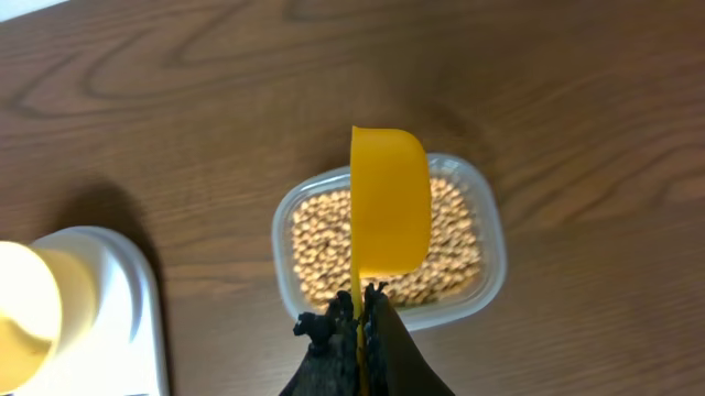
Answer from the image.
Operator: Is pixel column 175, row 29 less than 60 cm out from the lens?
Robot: Yes.
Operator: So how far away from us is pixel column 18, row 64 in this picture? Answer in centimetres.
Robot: Roughly 40.4 cm from the viewpoint.
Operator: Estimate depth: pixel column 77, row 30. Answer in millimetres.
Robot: Its depth is about 397 mm.
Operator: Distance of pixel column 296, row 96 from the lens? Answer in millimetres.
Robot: Depth: 353 mm.
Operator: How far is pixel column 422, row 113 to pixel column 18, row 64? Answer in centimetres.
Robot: Close to 45.6 cm.
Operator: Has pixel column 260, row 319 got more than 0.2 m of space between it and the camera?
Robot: Yes.
